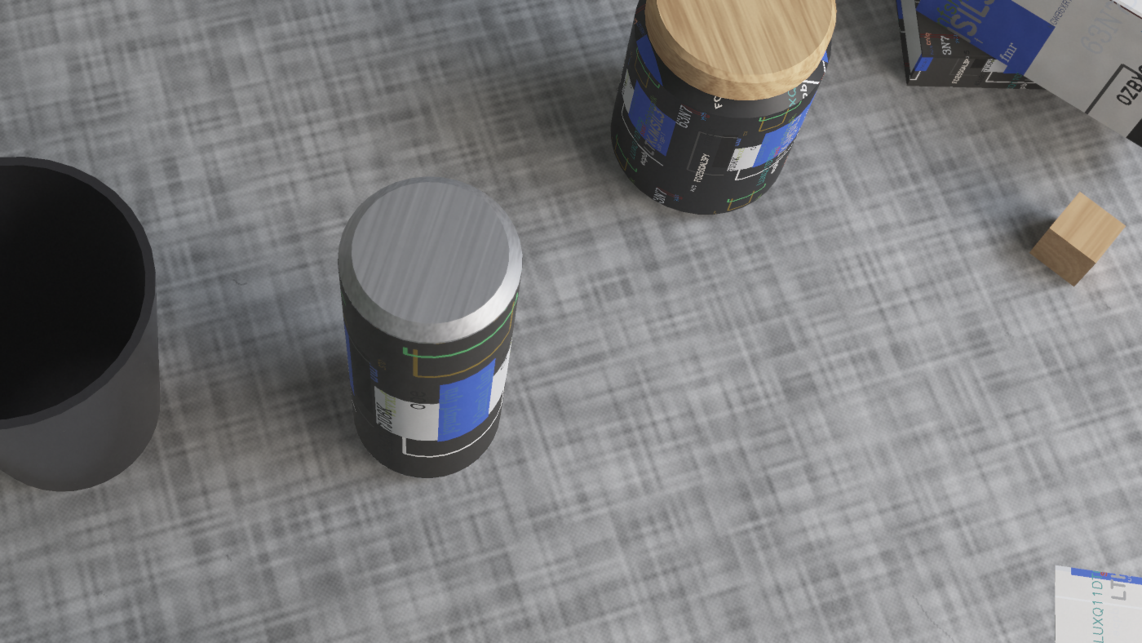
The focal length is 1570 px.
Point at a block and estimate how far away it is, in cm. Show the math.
Pixel: (1077, 239)
Endpoints: (1052, 270), (1102, 208)
Apparent span = √((1102 - 1052)² + (270 - 208)²) = 80 px
Real span ≈ 3.0 cm
Distance from the camera = focal length · real span / apparent span = 1570 · 3.0 / 80 = 58.9 cm
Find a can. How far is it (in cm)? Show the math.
Pixel: (428, 321)
Endpoints: (344, 327), (513, 327)
Apparent span = 513 - 344 = 169 px
Real span ≈ 5.0 cm
Distance from the camera = focal length · real span / apparent span = 1570 · 5.0 / 169 = 46.4 cm
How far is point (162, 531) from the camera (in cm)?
54.5
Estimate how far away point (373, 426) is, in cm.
52.6
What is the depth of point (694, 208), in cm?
60.3
